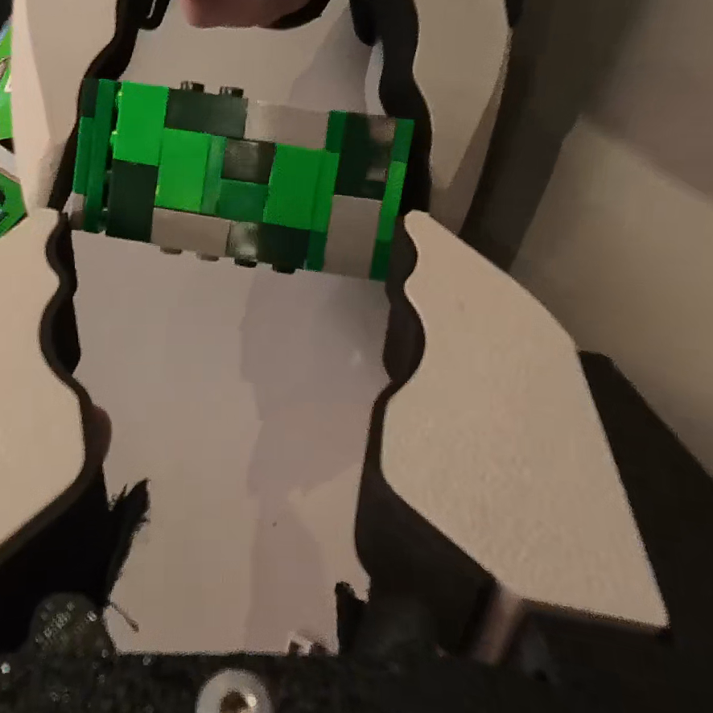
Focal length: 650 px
1. Compared with the point at [513, 506], is the point at [138, 388] farther from the camera?
Yes
2. Distance between the point at [138, 388] and the point at [81, 443] please
Measure in millimetres.
Around 180 mm, point to point.
3. How much is the distance from the point at [628, 570] to the point at [117, 430]? Measure in millimetres.
Approximately 208 mm.
